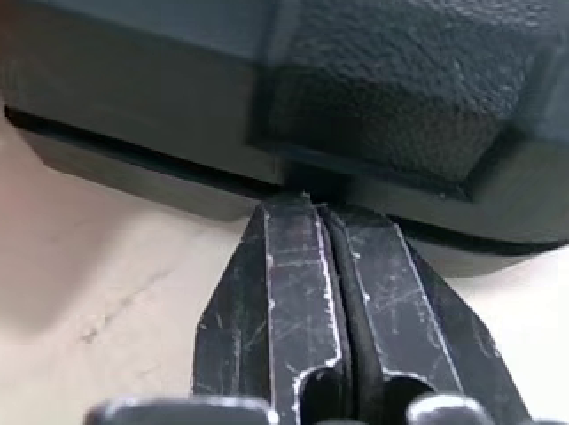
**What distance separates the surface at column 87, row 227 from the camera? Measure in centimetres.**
~12.3 centimetres.

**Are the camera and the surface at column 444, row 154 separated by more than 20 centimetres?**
No.

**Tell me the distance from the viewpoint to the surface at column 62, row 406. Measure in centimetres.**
~11.4 centimetres.

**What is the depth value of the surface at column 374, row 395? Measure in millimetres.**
~63 millimetres.

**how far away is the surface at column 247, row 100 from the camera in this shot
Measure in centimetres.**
~8.1 centimetres.

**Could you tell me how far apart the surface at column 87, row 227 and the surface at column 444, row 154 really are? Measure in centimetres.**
~6.7 centimetres.

